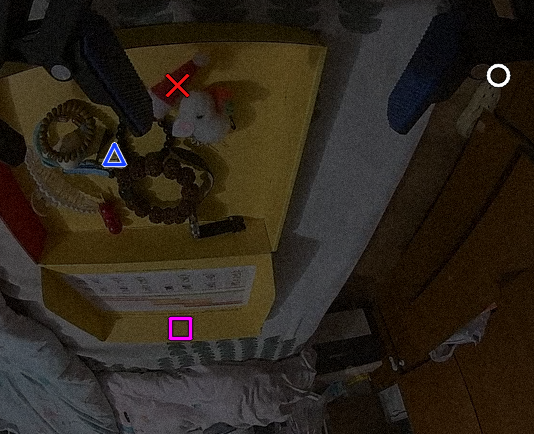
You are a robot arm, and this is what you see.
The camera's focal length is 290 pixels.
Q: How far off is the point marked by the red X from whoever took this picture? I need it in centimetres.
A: 22
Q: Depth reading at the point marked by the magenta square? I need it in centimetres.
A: 54
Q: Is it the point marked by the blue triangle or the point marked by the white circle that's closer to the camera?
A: point marked by the blue triangle
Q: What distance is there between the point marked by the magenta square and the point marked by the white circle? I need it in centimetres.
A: 124
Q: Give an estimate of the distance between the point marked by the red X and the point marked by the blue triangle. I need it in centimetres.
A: 11
